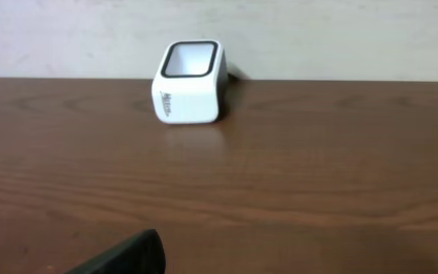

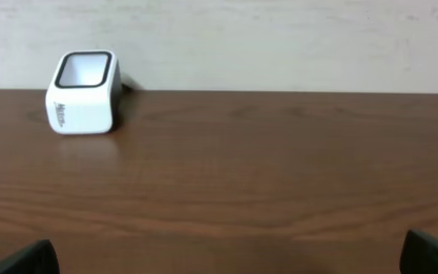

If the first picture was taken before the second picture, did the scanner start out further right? Yes.
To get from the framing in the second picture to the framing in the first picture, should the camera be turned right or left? Left.
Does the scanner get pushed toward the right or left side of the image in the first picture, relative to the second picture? Right.
